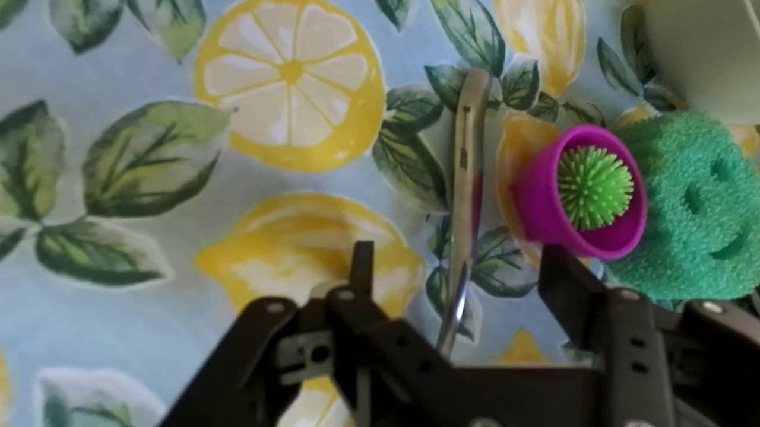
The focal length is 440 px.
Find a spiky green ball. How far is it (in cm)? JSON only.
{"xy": [595, 189], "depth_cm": 19.0}
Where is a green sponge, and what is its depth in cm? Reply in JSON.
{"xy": [683, 208], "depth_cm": 20.0}
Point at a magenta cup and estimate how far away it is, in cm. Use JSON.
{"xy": [537, 202], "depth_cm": 18.9}
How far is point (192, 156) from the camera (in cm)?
15.1
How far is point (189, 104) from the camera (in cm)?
15.3
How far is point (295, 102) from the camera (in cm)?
17.0
